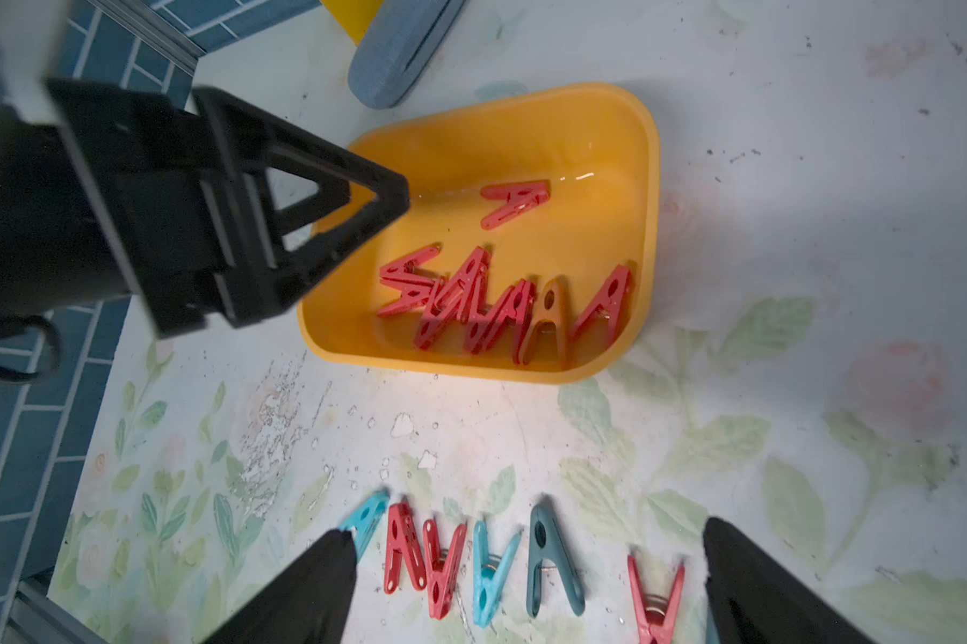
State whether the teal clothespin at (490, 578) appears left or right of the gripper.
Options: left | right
left
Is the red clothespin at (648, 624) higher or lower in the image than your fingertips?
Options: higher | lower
lower
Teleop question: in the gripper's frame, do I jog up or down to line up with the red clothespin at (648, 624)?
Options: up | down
down
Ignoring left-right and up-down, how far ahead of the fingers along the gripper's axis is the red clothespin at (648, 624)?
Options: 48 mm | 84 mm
48 mm
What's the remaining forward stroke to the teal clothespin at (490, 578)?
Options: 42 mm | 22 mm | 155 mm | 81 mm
81 mm
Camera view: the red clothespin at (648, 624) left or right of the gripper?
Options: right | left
right
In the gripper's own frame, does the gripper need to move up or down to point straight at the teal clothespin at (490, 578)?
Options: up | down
down
